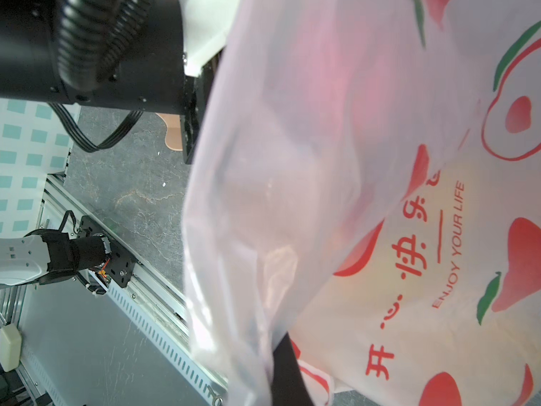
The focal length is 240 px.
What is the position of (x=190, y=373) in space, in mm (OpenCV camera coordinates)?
(-146, 290, 449)

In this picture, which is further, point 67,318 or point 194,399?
point 67,318

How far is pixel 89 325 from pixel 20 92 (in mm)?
655

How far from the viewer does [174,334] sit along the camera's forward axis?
1.525 feet

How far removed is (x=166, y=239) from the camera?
46.7cm

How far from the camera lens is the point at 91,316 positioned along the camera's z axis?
57.8cm

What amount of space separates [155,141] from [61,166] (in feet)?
1.379

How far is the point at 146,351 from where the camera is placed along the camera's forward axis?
0.498 metres

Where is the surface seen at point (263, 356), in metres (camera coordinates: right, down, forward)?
(-0.002, 0.041, 0.071)

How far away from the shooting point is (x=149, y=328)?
1.618 feet

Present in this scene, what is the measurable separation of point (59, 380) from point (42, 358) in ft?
0.320

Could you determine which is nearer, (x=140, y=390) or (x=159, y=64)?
(x=159, y=64)

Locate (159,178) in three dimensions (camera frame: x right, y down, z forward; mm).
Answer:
(-219, -46, 471)

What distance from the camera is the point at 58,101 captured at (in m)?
0.116

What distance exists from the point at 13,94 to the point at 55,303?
77.0 cm

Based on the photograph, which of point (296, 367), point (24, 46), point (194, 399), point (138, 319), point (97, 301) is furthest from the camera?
point (97, 301)

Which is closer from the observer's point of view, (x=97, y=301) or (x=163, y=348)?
(x=163, y=348)

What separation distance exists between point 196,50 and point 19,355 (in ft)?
3.549

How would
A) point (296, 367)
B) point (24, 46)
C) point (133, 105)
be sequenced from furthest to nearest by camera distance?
point (133, 105) > point (24, 46) > point (296, 367)

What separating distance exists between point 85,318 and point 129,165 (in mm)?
378

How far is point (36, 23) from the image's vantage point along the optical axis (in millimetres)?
93

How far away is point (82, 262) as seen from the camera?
484 millimetres

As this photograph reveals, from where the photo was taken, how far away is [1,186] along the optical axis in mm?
590
